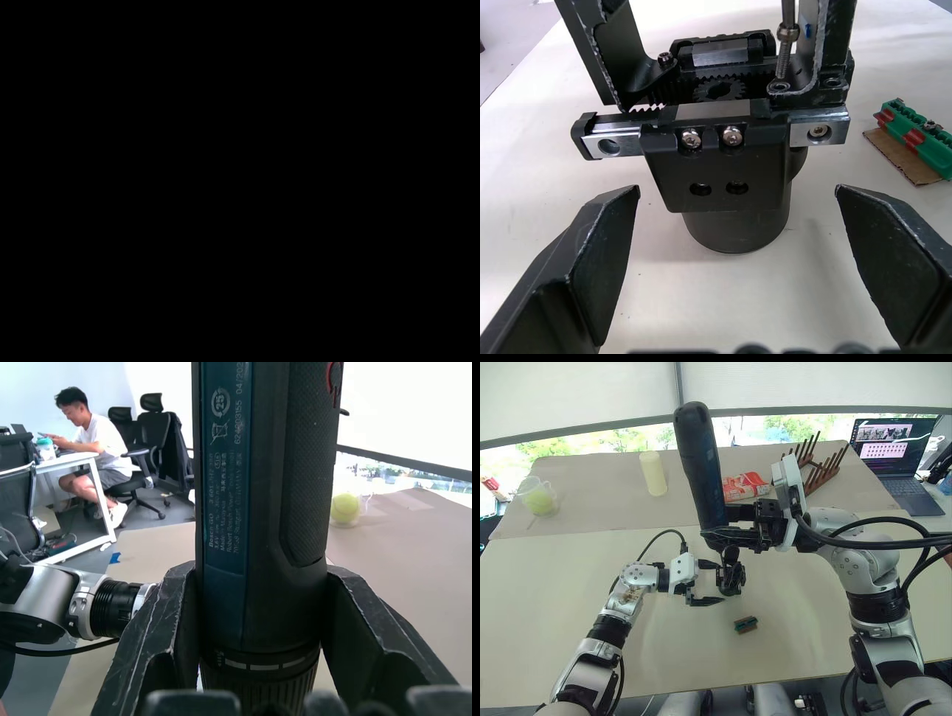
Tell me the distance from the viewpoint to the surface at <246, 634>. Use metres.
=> 0.074 meters.
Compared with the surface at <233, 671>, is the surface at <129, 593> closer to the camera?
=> No.
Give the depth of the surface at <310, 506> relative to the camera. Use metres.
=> 0.067 meters.
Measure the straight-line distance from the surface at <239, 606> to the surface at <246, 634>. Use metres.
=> 0.008 meters.
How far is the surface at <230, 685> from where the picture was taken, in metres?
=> 0.079 meters.
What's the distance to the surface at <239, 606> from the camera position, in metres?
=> 0.072 meters.
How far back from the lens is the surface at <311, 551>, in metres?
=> 0.071 meters.
